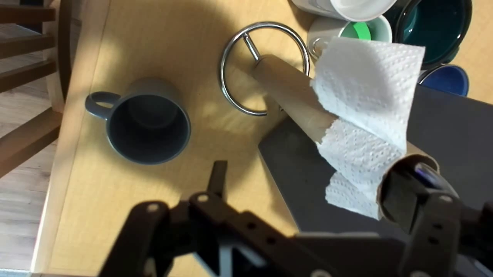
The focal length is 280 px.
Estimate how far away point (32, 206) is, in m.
1.224
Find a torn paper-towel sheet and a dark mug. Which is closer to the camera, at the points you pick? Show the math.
Torn paper-towel sheet: pixel (367, 69), depth ≈ 15.4 cm
Dark mug: pixel (430, 22), depth ≈ 40.0 cm
Comparison: 15.4 < 40.0
Closer: torn paper-towel sheet
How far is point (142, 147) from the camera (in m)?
0.337
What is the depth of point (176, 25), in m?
0.360
